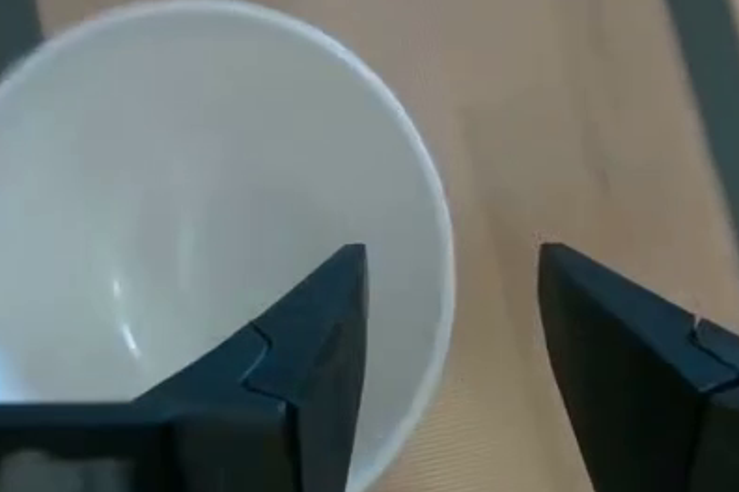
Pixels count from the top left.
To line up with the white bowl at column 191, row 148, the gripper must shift left.
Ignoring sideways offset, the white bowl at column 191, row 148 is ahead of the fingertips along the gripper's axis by 0.110 m.
